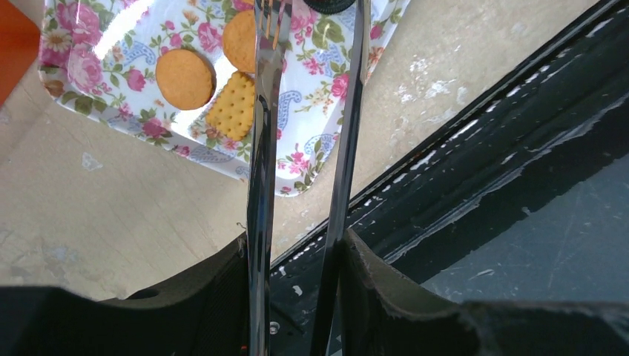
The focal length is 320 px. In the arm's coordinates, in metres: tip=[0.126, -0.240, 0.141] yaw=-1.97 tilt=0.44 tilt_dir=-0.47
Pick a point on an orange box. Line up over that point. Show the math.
Orange box: pixel (18, 30)
Spot straight below the gripper: (303, 152)
Offset right in the picture ~ -0.187 m
Offset up in the picture ~ 0.090 m
Picture right, in the arm's axes = (cos(yaw), sin(yaw)) = (cos(-1.97), sin(-1.97)) = (-0.389, -0.921)
Picture up, in the arm's axes = (-sin(yaw), cos(yaw)) = (0.921, -0.389)
Move = offset right * picture right + offset up * picture up = -0.187 * (-0.389, -0.921) + 0.090 * (0.921, -0.389) = (0.156, 0.137) m
New position = tip + move = (0.126, -0.240) + (0.156, 0.137) = (0.282, -0.103) m
Distance to move = sqrt(0.156**2 + 0.137**2) = 0.208 m
Lined up before moving (within 0.02 m)? 0.208 >= 0.02, so no
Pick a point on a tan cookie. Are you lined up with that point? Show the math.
Tan cookie: pixel (184, 78)
Spot straight below the gripper: (303, 152)
Offset right in the picture ~ -0.086 m
Offset up in the picture ~ 0.060 m
Picture right, in the arm's axes = (cos(yaw), sin(yaw)) = (cos(-1.97), sin(-1.97)) = (-0.389, -0.921)
Picture up, in the arm's axes = (-sin(yaw), cos(yaw)) = (0.921, -0.389)
Move = offset right * picture right + offset up * picture up = -0.086 * (-0.389, -0.921) + 0.060 * (0.921, -0.389) = (0.089, 0.056) m
New position = tip + move = (0.126, -0.240) + (0.089, 0.056) = (0.215, -0.184) m
Distance to move = sqrt(0.089**2 + 0.056**2) = 0.105 m
Lined up (within 0.02 m)? 0.105 >= 0.02, so no
